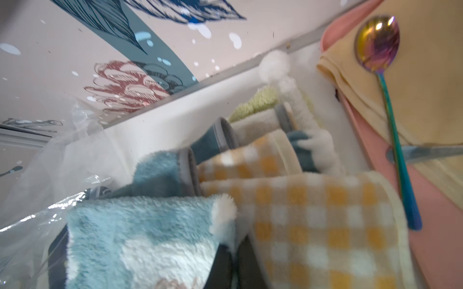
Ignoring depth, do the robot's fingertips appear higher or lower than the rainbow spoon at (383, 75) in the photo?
lower
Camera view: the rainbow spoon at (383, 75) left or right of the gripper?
right
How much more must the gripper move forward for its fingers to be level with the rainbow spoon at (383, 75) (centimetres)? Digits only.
13.2
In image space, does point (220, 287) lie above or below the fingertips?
below
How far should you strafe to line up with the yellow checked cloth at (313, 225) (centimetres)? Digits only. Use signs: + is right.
5.2
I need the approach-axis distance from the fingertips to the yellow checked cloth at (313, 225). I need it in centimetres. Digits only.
1.0
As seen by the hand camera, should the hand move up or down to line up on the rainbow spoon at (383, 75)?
up
